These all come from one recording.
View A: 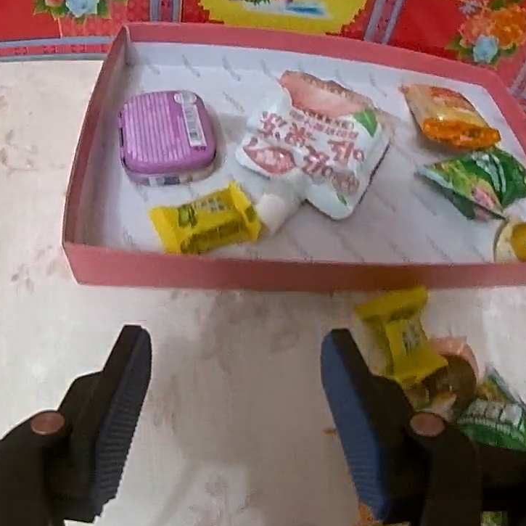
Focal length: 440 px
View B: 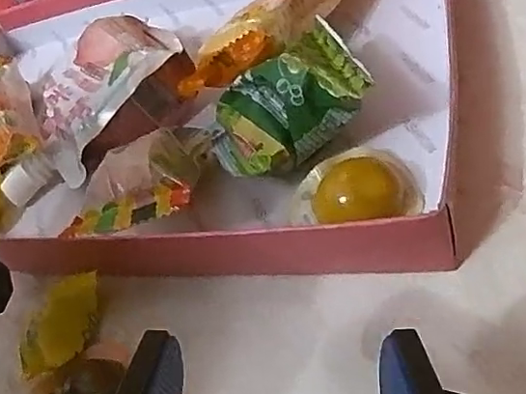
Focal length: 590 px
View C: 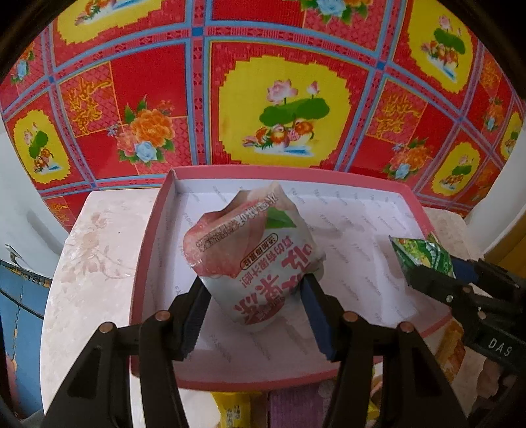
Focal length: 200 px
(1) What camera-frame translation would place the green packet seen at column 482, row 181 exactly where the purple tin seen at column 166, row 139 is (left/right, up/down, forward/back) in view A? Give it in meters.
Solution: Left: 0.174 meters, then up: 0.018 meters, then back: 0.002 meters
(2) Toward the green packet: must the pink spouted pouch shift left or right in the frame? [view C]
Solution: Right
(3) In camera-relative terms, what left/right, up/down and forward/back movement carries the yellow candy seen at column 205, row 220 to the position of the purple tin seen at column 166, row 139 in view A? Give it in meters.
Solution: Left: 0.021 meters, then up: 0.041 meters, then forward: 0.026 meters
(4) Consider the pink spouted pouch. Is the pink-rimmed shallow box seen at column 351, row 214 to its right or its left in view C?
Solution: Right
